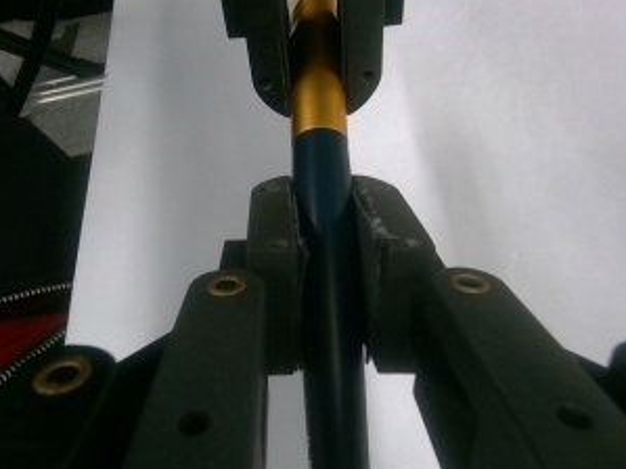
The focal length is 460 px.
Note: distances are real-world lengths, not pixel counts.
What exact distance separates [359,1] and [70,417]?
0.092 meters

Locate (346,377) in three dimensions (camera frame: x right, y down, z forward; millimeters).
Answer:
(6, 27, 86)

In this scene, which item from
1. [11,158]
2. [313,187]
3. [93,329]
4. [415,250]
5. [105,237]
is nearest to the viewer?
[415,250]

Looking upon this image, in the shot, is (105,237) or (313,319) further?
(105,237)

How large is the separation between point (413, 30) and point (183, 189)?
0.463 feet

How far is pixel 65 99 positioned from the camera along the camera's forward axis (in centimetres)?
115.5

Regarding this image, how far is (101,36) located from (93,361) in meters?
1.432

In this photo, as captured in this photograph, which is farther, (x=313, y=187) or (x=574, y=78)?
(x=574, y=78)

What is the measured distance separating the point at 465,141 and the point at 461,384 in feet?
0.506

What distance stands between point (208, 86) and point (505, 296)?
202 millimetres

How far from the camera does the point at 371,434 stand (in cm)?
15.1

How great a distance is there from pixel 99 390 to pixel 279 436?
0.109m

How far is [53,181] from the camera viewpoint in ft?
0.796

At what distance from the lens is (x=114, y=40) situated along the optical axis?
0.864 ft

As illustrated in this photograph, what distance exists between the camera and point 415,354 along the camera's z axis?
82 millimetres

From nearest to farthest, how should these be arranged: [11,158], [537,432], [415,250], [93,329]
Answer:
[537,432] → [415,250] → [93,329] → [11,158]

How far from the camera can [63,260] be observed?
0.214 metres

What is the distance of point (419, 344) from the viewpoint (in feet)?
0.260

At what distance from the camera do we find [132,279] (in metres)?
0.188

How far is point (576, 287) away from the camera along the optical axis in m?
0.164

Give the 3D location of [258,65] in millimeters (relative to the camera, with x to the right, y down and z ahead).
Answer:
(-12, -38, 102)

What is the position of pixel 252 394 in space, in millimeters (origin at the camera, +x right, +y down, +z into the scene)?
(-7, 19, 54)

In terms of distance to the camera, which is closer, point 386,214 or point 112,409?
point 112,409
